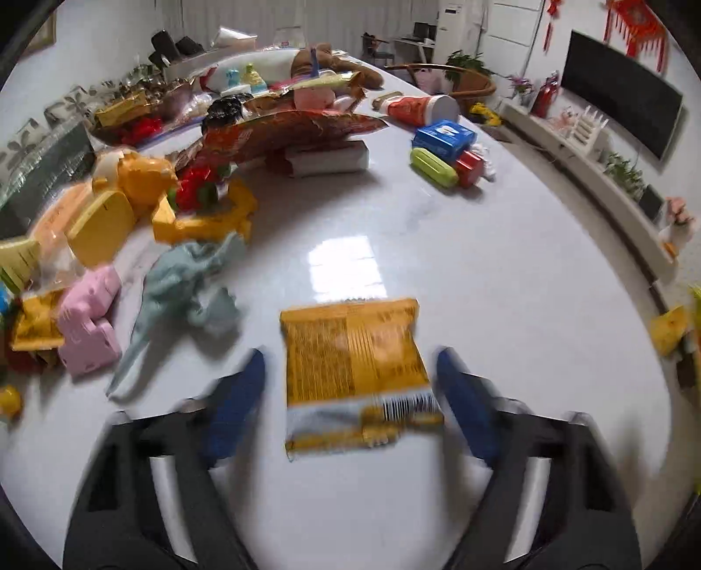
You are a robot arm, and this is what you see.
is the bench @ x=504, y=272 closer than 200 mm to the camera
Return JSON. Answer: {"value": true}
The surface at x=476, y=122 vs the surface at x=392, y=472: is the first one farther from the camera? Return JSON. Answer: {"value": true}
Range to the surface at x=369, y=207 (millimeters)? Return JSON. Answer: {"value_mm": 191}
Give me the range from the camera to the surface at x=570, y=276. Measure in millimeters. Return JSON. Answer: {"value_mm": 165}
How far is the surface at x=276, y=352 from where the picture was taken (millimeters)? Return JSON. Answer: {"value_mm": 126}
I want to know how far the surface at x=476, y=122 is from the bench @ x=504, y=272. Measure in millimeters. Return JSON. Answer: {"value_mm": 3023}
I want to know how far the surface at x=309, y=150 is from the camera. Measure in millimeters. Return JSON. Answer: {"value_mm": 198}
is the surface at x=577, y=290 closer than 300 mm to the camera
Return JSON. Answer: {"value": true}
